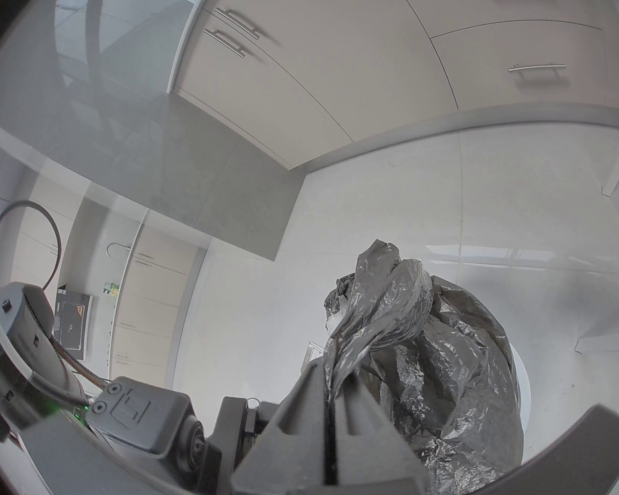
[request] Camera-to-surface at (x=217, y=391) range, in millimetres?
[reply] 939 millimetres
[request] Camera distance of the surface at (x=182, y=225), in millimetres?
[reply] 709 millimetres
[request] How far is the surface at (x=220, y=328) beyond the surface at (x=268, y=396) as seen from the camera, in millimetres?
[reply] 522 millimetres
[request] Where along the depth axis is the surface at (x=298, y=87), counting from the camera, in millimetres?
[reply] 507 millimetres
[request] Tell me which of the surface at (x=187, y=352) and the surface at (x=218, y=234) sits nearer to the lens.
[reply] the surface at (x=218, y=234)
[request] Kindly provide the distance between the surface at (x=220, y=328) and the surface at (x=217, y=391). I need it in millimetres.
[reply] 398 millimetres
[request] how far away is the surface at (x=187, y=352) from the surface at (x=298, y=87)
I need it in millimetres.
[reply] 2148 millimetres
